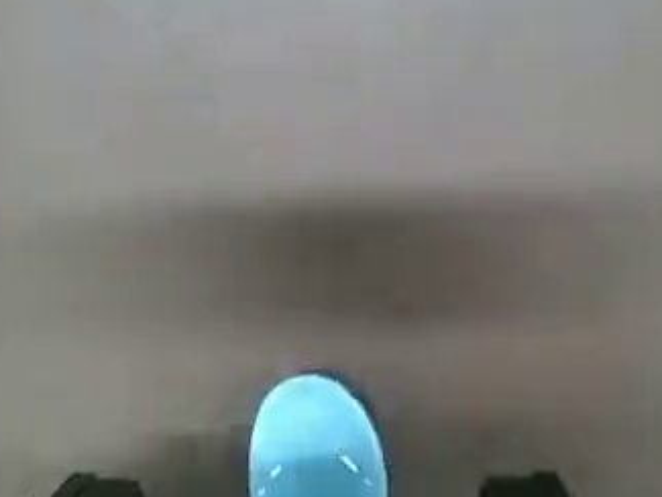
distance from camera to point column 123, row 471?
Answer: I'd estimate 0.204 meters.
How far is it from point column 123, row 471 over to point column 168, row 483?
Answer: The distance is about 0.012 meters.
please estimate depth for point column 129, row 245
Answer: It's about 0.192 meters away.
